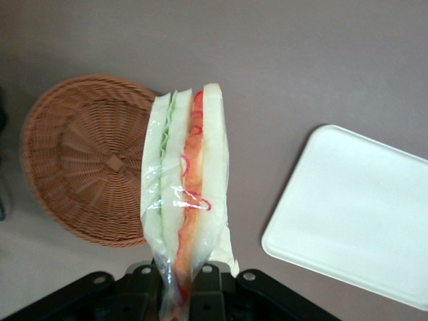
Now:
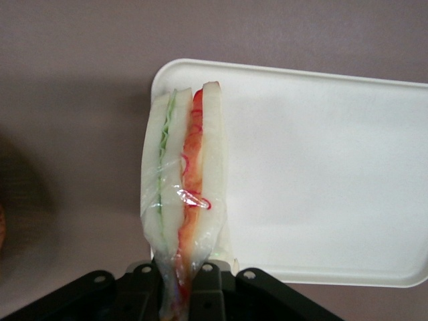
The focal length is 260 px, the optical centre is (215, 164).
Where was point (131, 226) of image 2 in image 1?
[254, 213]
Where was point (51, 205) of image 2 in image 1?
hidden
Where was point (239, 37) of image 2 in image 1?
[369, 119]
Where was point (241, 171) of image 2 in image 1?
[340, 197]
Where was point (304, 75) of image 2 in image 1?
[400, 151]
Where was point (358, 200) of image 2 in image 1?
[408, 238]
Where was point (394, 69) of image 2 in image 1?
out of view
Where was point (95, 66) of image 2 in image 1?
[280, 112]
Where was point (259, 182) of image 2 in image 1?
[348, 207]
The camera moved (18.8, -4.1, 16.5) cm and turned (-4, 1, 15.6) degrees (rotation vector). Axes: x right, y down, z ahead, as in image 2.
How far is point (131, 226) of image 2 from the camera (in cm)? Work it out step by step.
Same point in image 1: (254, 213)
Lens distortion: small
With the camera's turn undone = (254, 213) rotated by (4, -1, -15.6) degrees = (258, 183)
Parallax in x = 258 - 131 = 127 px
Pixels from centre = 258 - 215 = 43 px
Depth = (focal length · move right - pixels from centre · move ahead) / parallax = (260 · 18.8 - 43 · 16.5) / 127 = (4888 - 709.5) / 127 = 4178.5 / 127 = 32.9 cm
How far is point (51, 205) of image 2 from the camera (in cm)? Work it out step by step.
Same point in image 1: hidden, so can't triangulate
Depth by eye ≈ 31.1 cm
